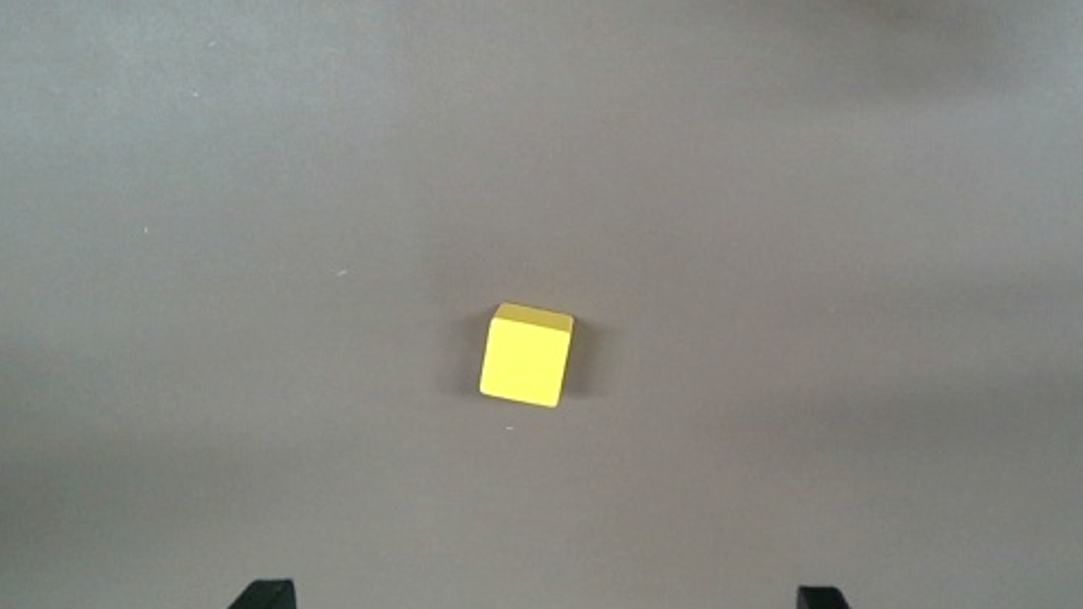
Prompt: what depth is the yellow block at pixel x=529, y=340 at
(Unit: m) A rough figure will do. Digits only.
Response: 0.52

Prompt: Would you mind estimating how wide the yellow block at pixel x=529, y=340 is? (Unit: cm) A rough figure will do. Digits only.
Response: 5

